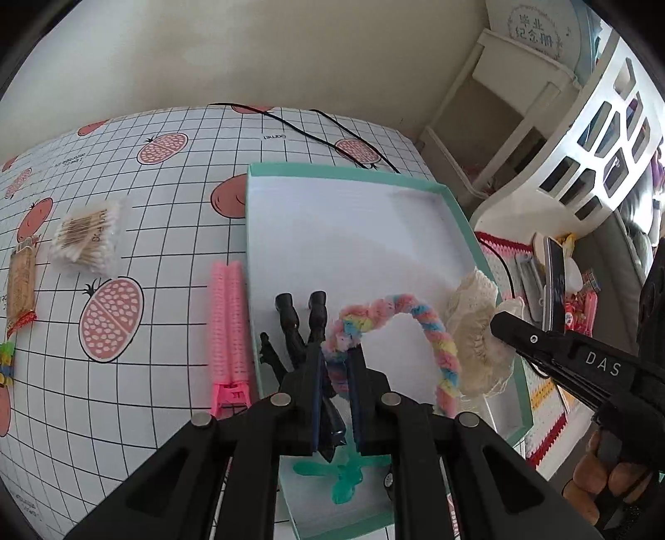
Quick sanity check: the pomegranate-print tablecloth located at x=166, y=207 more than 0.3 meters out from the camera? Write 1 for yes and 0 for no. 0
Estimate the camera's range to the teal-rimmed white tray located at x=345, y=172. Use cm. 23.9
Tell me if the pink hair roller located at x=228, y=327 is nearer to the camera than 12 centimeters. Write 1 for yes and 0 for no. 0
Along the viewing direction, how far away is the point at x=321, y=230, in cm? 22.4
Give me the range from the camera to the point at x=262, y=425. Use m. 0.067
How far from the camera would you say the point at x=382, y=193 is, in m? 0.268
